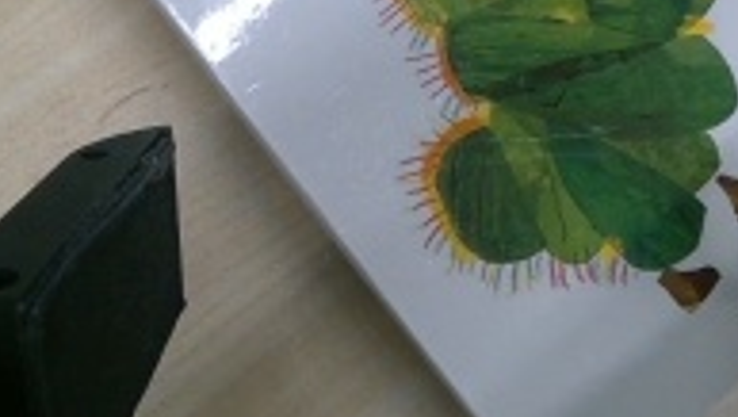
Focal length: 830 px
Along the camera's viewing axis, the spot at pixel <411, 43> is 123 mm out.
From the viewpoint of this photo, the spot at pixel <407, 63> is 122 mm away.
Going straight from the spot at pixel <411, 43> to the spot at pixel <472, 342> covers 44 mm.
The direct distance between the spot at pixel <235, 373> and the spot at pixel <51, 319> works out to 58 mm.
